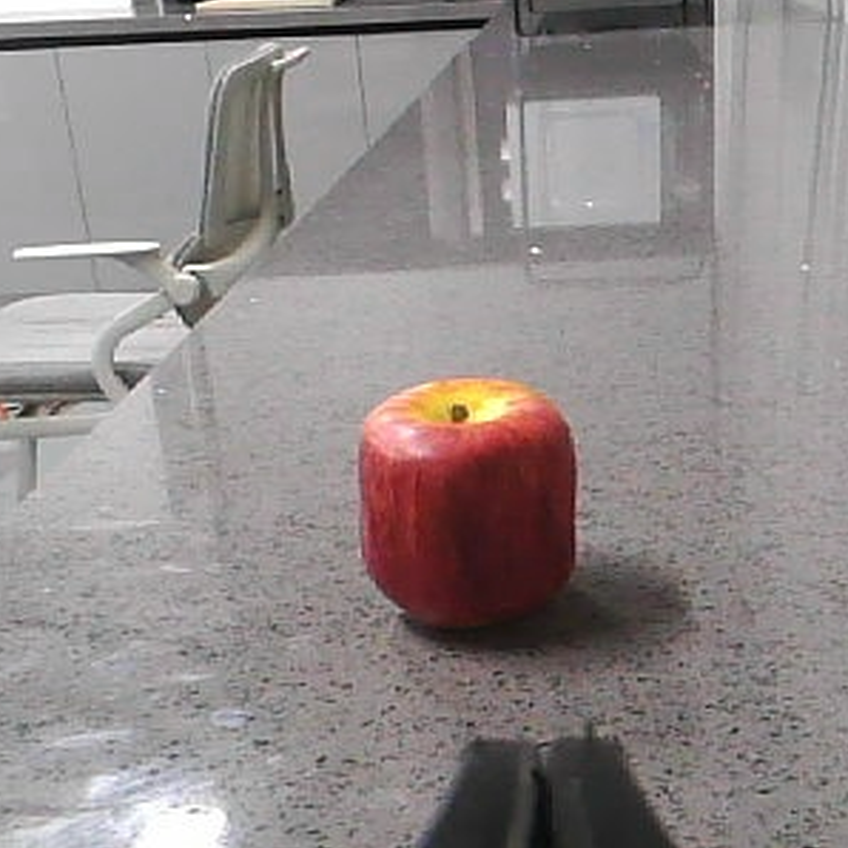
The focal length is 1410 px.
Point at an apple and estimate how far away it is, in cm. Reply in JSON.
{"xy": [468, 462], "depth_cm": 38.3}
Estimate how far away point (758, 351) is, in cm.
66.6
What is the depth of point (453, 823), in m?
0.10
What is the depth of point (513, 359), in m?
0.68
